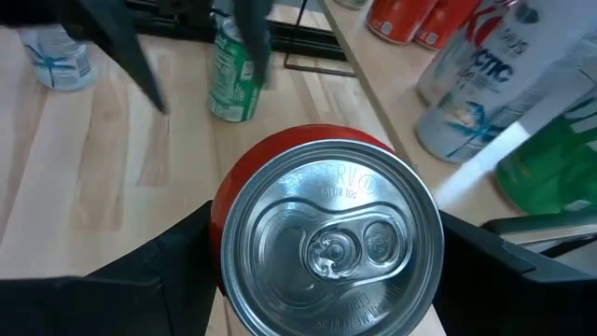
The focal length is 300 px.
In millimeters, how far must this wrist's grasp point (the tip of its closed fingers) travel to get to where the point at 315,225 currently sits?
34

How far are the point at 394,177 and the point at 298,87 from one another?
0.449 m

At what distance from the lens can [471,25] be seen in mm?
254

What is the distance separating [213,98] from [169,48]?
0.156m

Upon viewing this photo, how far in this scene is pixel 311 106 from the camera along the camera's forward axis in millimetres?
485

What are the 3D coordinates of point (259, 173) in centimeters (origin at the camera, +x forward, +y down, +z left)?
(7.4, 0.2, 0.9)

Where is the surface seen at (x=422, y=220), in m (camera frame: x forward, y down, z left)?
(0.080, 0.015, -0.033)

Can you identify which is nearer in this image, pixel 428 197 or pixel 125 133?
pixel 428 197

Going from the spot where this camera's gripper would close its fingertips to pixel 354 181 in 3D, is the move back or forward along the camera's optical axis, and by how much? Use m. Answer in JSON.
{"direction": "back", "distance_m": 0.031}

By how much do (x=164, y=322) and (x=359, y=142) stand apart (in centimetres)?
6.0

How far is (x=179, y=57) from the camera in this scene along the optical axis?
461 mm

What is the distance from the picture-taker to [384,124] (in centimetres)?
28.1

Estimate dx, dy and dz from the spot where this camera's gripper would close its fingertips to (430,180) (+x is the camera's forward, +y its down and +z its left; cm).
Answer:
(13.0, -0.6, -9.5)

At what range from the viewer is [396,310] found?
7.7 centimetres

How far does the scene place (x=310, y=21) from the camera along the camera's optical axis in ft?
2.150

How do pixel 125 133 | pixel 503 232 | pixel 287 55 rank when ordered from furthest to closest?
pixel 287 55
pixel 125 133
pixel 503 232

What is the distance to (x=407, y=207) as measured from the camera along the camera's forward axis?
0.262ft

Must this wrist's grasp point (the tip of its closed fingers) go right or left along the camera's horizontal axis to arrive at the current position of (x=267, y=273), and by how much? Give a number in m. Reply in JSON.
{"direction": "left", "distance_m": 0.018}

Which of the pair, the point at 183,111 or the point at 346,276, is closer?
the point at 346,276

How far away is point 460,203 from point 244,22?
0.200 metres

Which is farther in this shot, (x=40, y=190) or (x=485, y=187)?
(x=40, y=190)

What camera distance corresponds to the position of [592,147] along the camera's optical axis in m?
0.197

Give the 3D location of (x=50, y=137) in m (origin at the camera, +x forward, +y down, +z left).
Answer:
(0.318, -0.028, 0.261)

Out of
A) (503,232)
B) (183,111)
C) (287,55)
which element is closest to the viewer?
(503,232)

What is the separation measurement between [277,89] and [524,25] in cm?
35.0

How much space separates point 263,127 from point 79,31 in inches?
10.72

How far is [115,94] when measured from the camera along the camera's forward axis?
38.0 cm
